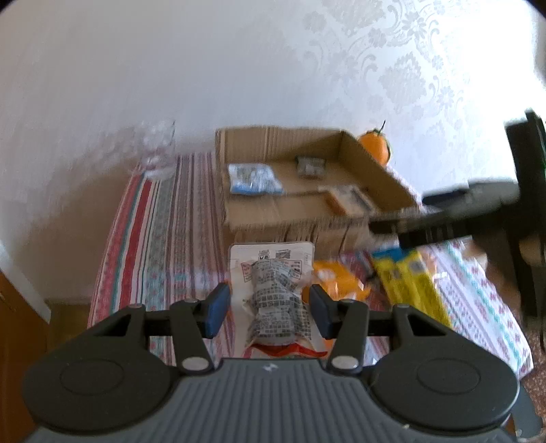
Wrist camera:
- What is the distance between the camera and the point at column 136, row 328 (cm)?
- About 7.2 cm.
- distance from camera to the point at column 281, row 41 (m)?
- About 0.371 m.
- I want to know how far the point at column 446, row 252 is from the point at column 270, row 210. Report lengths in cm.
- About 29.2 cm.
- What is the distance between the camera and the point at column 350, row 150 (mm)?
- About 447 mm.
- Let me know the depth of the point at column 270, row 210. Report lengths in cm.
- About 35.6 cm.
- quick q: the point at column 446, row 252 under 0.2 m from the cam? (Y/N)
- N.
